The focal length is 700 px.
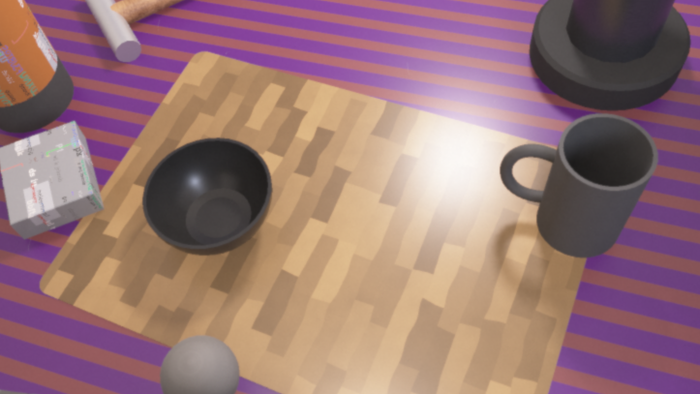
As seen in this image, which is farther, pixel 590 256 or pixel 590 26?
pixel 590 26

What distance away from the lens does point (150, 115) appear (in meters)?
0.672

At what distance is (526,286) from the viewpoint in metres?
0.553

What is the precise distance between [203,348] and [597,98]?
15.58 inches

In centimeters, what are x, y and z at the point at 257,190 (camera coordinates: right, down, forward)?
(-8.0, -0.6, 59.8)

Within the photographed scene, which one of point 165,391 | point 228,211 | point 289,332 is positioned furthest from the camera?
point 228,211

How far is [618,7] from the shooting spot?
571 millimetres

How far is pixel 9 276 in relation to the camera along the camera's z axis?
1.931 ft

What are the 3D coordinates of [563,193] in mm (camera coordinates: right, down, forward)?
(153, -3, 510)

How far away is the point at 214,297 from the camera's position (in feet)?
1.853

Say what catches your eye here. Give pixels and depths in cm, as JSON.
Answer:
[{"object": "ball", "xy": [199, 376], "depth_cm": 47.5}, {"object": "bowl", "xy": [208, 196], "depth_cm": 61.2}, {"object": "box", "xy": [48, 180], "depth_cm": 60.4}, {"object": "mug", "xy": [580, 202], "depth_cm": 50.2}]

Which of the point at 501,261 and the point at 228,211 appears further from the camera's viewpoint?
the point at 228,211

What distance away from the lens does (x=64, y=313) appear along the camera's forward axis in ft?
1.860

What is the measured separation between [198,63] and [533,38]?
1.065 feet

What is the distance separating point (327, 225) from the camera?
0.594m

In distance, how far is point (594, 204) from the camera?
49.6 centimetres

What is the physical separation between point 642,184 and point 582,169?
8.9cm

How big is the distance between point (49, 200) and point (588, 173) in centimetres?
45.0
